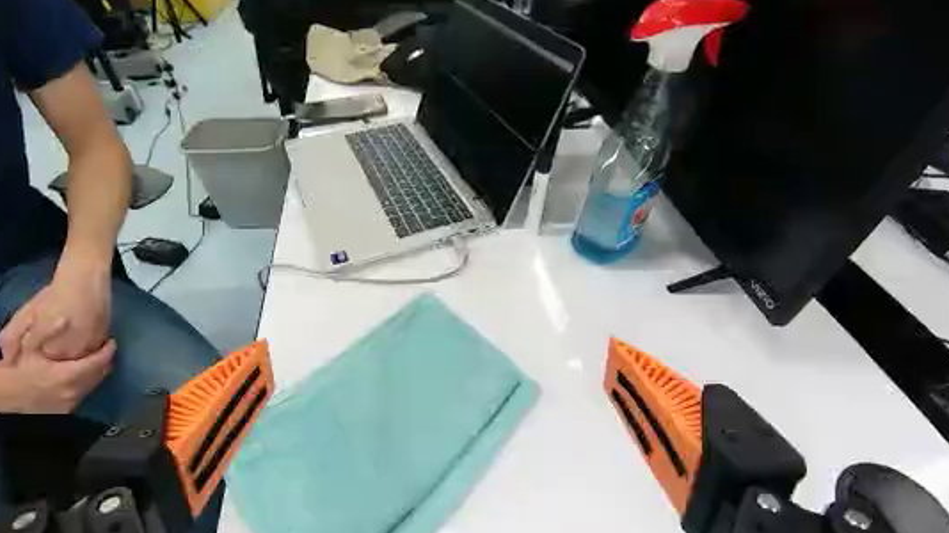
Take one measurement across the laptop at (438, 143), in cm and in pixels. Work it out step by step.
Real span ≈ 36.7 cm
Endpoints: (316, 255), (558, 35)
Apparent span = √((558 - 316)² + (255 - 35)²) = 327 px
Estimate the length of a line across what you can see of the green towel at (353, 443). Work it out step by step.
Real span ≈ 16.1 cm
Endpoints: (289, 391), (445, 517)
Apparent span = √((445 - 289)² + (517 - 391)²) = 201 px
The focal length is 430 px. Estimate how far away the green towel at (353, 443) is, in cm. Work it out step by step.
Depth = focal length × real span / apparent span = 430 × 16.1 / 201 = 34.4 cm
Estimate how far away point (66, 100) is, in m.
0.617
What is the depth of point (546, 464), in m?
0.341
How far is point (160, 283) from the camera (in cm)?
152.9
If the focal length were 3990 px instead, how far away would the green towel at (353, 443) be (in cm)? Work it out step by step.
Depth = focal length × real span / apparent span = 3990 × 16.1 / 201 = 319.6 cm
